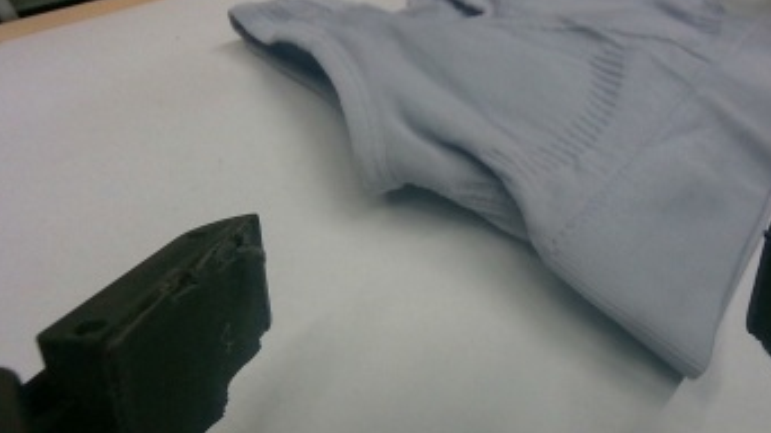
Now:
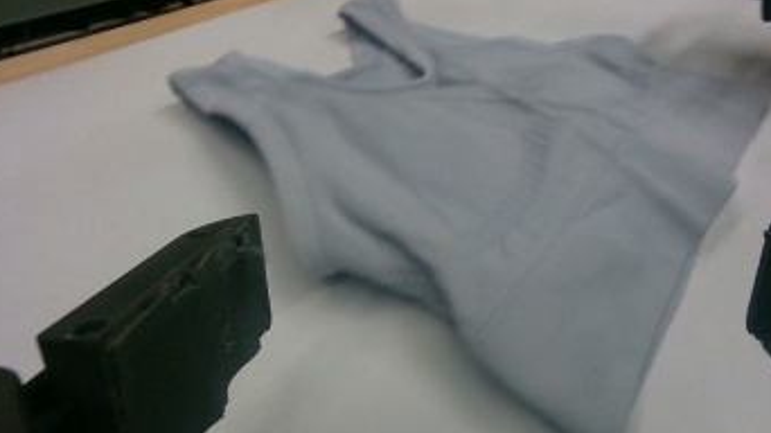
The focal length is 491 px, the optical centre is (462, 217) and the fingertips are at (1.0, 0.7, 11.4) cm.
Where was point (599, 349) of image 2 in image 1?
[680, 270]
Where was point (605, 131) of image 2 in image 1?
[682, 60]
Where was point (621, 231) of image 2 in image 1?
[701, 158]
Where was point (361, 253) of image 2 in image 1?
[430, 163]
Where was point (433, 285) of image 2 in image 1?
[506, 193]
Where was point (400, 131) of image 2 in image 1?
[466, 54]
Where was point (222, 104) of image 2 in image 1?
[283, 32]
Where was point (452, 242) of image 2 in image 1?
[523, 156]
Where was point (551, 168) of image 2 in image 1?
[624, 94]
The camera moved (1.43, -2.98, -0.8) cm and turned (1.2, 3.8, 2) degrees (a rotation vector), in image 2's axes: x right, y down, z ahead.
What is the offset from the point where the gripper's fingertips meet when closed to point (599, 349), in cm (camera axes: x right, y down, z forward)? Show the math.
Match in image 1: (680, 270)
Lens distortion: small
Without the rotation = (680, 270) rotated by (-1.2, -3.8, -2) degrees = (644, 272)
Disparity in y = 272 - 349 = -77 px
Pixels from centre = 272 - 217 = 55 px
Depth = (focal length * move down - pixels from centre * move ahead) / disparity = (491 * (-2.98) - 55 * (-0.8)) / (-77) = (-1463.18 - (-44)) / (-77) = -1419.18 / (-77) = 18.4 cm
Right of the camera = (x - centre x) * depth / focal length = (599 - 462) * 18.4 / 491 = 5.1 cm
Down from the camera = (y - centre y) * depth / focal length = (349 - 217) * 18.4 / 491 = 4.9 cm
From the fingertips = (right, down, depth) - fingertips = (5.1, 4.9, 18.4) - (1.0, 0.7, 11.4) = (4.1, 4.2, 7.0) cm
Would closing now pinch that exact spot? no
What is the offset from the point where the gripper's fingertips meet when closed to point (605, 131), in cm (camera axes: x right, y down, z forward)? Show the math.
Match in image 1: (682, 60)
Lens distortion: small
Without the rotation = (682, 60) rotated by (-1.2, -3.8, -2) degrees = (638, 68)
Disparity in y = 68 - 131 = -63 px
Pixels from centre = 68 - 217 = -149 px
Depth = (focal length * move down - pixels from centre * move ahead) / disparity = (491 * (-2.98) - (-149) * (-0.8)) / (-63) = (-1463.18 - 119.2) / (-63) = -1582.38 / (-63) = 25.1 cm
Right of the camera = (x - centre x) * depth / focal length = (605 - 462) * 25.1 / 491 = 7.3 cm
Down from the camera = (y - centre y) * depth / focal length = (131 - 217) * 25.1 / 491 = -4.4 cm
From the fingertips = (right, down, depth) - fingertips = (7.3, -4.4, 25.1) - (1.0, 0.7, 11.4) = (6.3, -5.1, 13.7) cm
Would closing now pinch that exact spot? no
